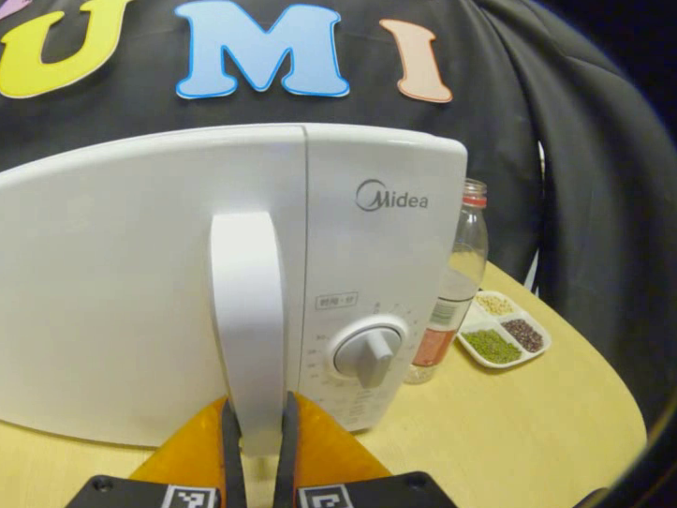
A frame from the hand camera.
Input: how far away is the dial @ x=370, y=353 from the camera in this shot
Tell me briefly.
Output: Roughly 13.8 centimetres from the viewpoint.
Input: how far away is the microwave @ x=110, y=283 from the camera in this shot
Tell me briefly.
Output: Roughly 9.0 centimetres from the viewpoint.
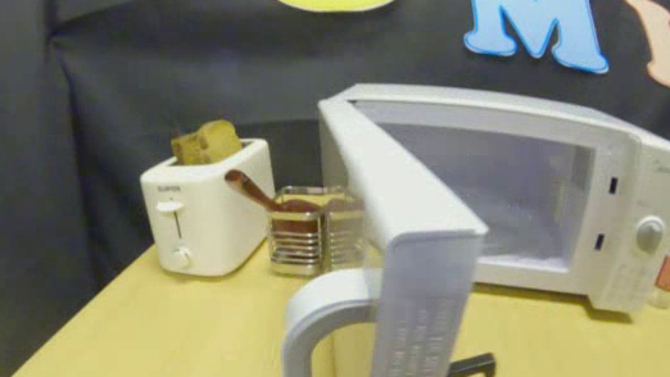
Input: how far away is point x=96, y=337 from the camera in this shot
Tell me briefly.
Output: Roughly 40.3 centimetres from the viewpoint.
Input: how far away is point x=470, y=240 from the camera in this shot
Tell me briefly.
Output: Roughly 11.1 centimetres from the viewpoint.
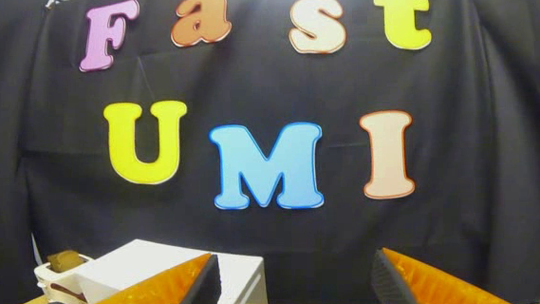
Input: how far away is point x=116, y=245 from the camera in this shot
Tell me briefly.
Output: Roughly 99.2 centimetres from the viewpoint.
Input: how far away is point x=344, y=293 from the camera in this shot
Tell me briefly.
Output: Roughly 87.3 centimetres from the viewpoint.
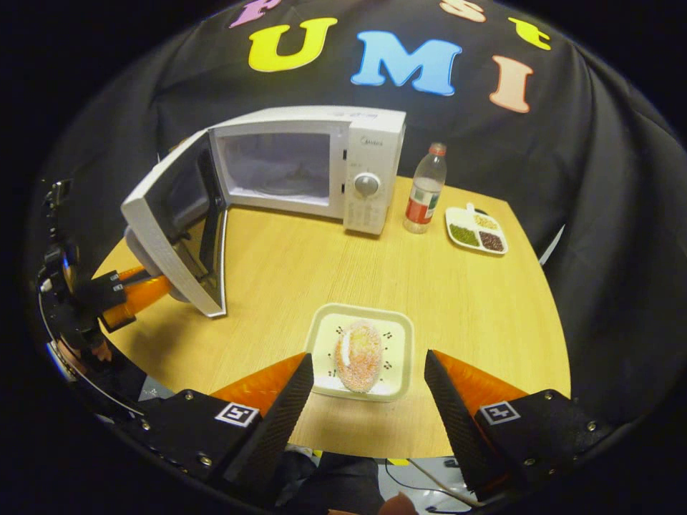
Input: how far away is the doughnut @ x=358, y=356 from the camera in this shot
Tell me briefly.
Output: Roughly 26.0 centimetres from the viewpoint.
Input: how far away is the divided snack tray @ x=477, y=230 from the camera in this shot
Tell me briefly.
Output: Roughly 48.2 centimetres from the viewpoint.
